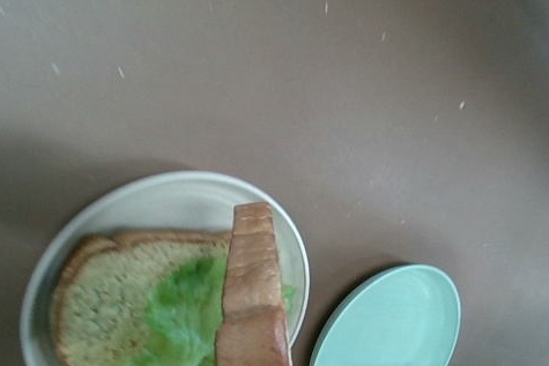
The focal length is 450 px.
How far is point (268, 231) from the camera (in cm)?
16.8
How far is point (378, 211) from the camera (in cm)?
41.5
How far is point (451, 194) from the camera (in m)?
0.464
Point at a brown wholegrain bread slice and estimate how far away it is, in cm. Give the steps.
Position in the image: (110, 274)
Opposite edges: (59, 357), (168, 230)
Size in the image = sqrt((168 - 59)^2 + (357 - 230)^2) = 167 px
Actual size: about 10.2 cm
Distance from the camera = focal length * actual size / size in the image = 450 * 10.2 / 167 = 27.5 cm
